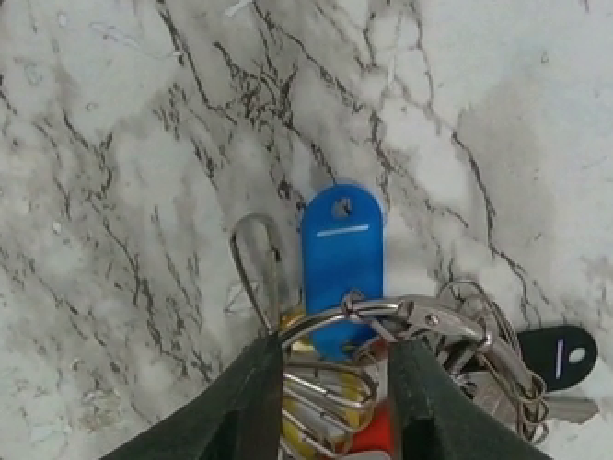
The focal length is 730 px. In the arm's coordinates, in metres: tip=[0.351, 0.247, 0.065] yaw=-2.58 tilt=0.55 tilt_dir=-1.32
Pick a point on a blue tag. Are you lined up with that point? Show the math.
Blue tag: at (341, 234)
Where the gripper would land: (308, 275)
Error right in the image ≈ 0.009 m
Error up in the image ≈ 0.011 m
Image right, in the arm's axes = (cos(yaw), sin(yaw)) = (cos(-2.58), sin(-2.58)) = (-0.846, -0.533)
Image up, in the arm's axes = (-sin(yaw), cos(yaw)) = (0.533, -0.846)
Move = error right · image right + error up · image up = 0.009 · (-0.846, -0.533) + 0.011 · (0.533, -0.846) = (-0.002, -0.014) m
Goal = tip + move = (0.351, 0.247) + (-0.002, -0.014) = (0.349, 0.233) m
Length of the move = √((-0.002)² + (-0.014)²) = 0.014 m
Lined up (within 0.02 m)? 0.014 < 0.02, so yes
